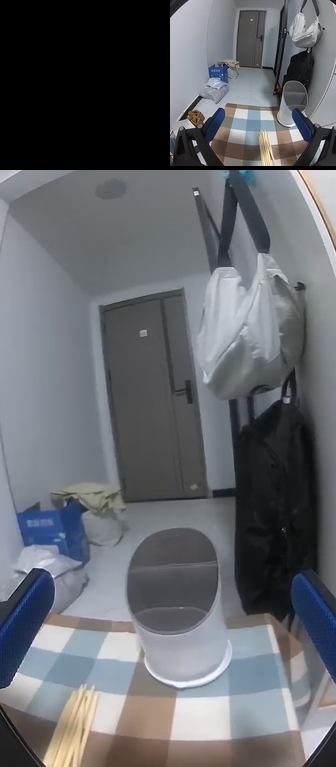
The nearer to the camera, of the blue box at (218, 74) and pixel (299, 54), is pixel (299, 54).
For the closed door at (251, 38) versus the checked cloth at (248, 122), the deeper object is the closed door.
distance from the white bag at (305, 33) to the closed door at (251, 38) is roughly 2166 millimeters
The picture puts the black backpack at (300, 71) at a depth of 451 millimeters.
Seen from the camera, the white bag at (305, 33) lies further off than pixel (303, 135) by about 252 millimeters.
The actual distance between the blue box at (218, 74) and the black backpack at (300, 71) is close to 1163 millimeters.
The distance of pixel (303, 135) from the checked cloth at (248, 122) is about 289 millimeters.
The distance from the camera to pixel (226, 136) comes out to 238 millimeters.
